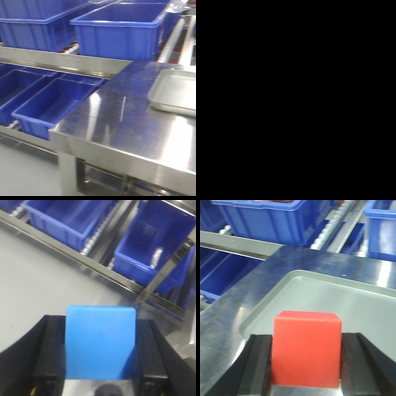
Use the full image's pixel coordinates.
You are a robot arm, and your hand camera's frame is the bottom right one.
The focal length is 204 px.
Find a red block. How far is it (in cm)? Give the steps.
Location: (306, 349)
Endpoints: (272, 347), (340, 351)
Size in the image = sqrt((340 - 272)^2 + (351 - 347)^2) = 68 px
Actual size: about 3.4 cm
Distance = focal length * actual size / size in the image = 204 * 3.4 / 68 = 10.2 cm
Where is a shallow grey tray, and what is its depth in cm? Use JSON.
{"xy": [355, 302], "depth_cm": 44.6}
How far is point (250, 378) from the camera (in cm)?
8.0
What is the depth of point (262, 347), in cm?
10.2
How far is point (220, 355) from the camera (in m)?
0.390
